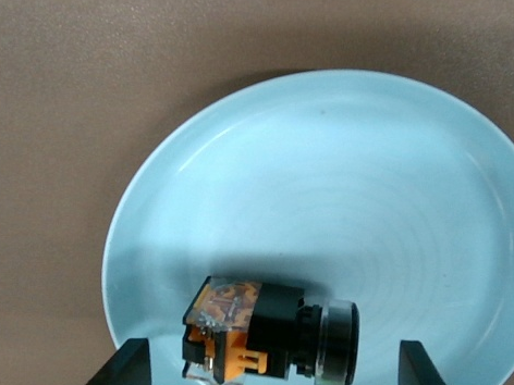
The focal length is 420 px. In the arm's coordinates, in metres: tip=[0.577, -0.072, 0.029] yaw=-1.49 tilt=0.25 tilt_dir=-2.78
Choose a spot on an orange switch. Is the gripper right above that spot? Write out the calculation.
Orange switch: at (271, 333)
Going straight down, the gripper lands at: (274, 363)
Gap right in the picture ≈ 0.000 m
Gap up in the picture ≈ 0.013 m
Picture right, in the arm's axes = (cos(yaw), sin(yaw)) = (cos(-1.49), sin(-1.49)) = (0.081, -0.997)
Picture up, in the arm's axes = (-sin(yaw), cos(yaw)) = (0.997, 0.081)
Move = gap right × picture right + gap up × picture up = 0.000 × (0.081, -0.997) + 0.013 × (0.997, 0.081) = (0.013, 0.001) m
New position = tip + move = (0.577, -0.072) + (0.013, 0.001) = (0.590, -0.071) m
Length of the move = √(0.013² + 0.001²) = 0.013 m
Lined up (within 0.02 m)? 0.013 < 0.02, so yes
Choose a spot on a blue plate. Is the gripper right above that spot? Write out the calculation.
Blue plate: at (384, 188)
Going straight down, the gripper lands at: (274, 363)
Gap right in the picture ≈ 0.049 m
Gap up in the picture ≈ 0.060 m
Picture right, in the arm's axes = (cos(yaw), sin(yaw)) = (cos(-1.49), sin(-1.49)) = (0.081, -0.997)
Picture up, in the arm's axes = (-sin(yaw), cos(yaw)) = (0.997, 0.081)
Move = gap right × picture right + gap up × picture up = 0.049 × (0.081, -0.997) + 0.060 × (0.997, 0.081) = (0.064, -0.044) m
New position = tip + move = (0.577, -0.072) + (0.064, -0.044) = (0.641, -0.116) m
Length of the move = √(0.064² + (-0.044)²) = 0.078 m
Lined up (within 0.02 m)? 0.078 ≥ 0.02, so no
